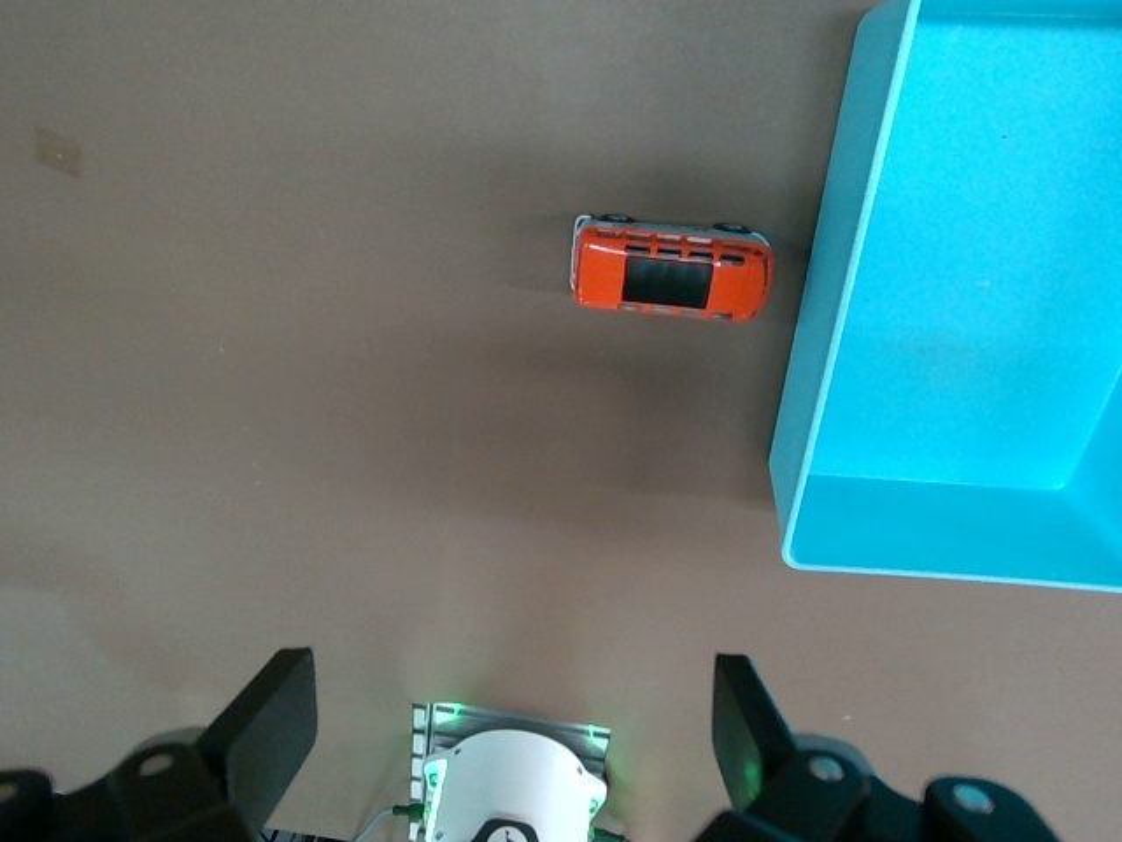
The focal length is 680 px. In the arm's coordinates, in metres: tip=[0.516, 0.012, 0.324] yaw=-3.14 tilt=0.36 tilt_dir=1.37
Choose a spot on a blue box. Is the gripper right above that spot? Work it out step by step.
Blue box: pixel (949, 446)
Spot straight below the gripper: (580, 295)
Gap right in the image ≈ 0.267 m
Gap up in the image ≈ -0.107 m
Image right, in the arm's axes = (cos(yaw), sin(yaw)) = (cos(-3.14), sin(-3.14)) = (-1.000, -0.002)
Image up, in the arm's axes = (-sin(yaw), cos(yaw)) = (0.002, -1.000)
Move = gap right × image right + gap up × image up = 0.267 × (-1.000, -0.002) + (-0.107) × (0.002, -1.000) = (-0.267, 0.106) m
Target = tip + move = (0.516, 0.012) + (-0.267, 0.106) = (0.249, 0.118) m
Length of the move = √((-0.267)² + 0.106²) = 0.287 m
Lined up (within 0.02 m)? 0.287 ≥ 0.02, so no
